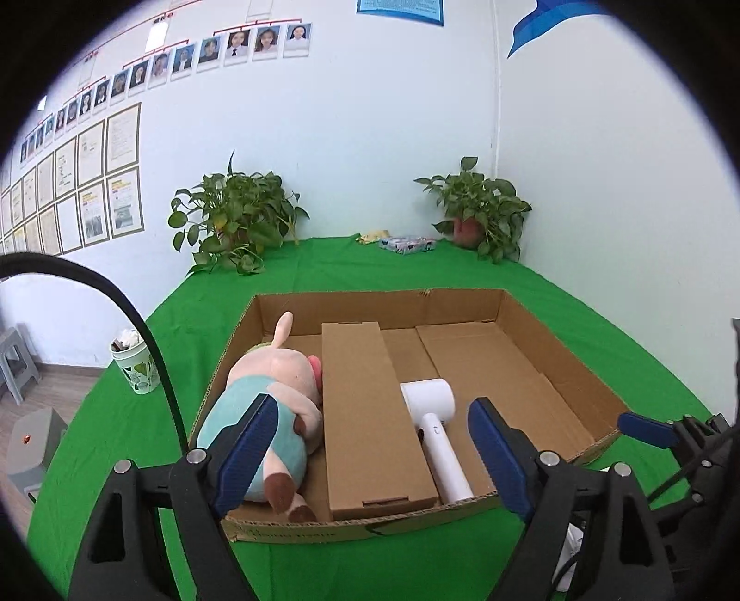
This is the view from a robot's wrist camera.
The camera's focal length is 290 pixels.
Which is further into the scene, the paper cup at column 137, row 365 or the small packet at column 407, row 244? the small packet
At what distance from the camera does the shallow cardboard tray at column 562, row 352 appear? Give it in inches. It's 14.0 inches away.
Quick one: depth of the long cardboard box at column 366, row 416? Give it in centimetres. The depth is 25.6 centimetres.
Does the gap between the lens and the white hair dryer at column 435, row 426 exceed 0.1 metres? Yes
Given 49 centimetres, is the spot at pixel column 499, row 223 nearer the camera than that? No
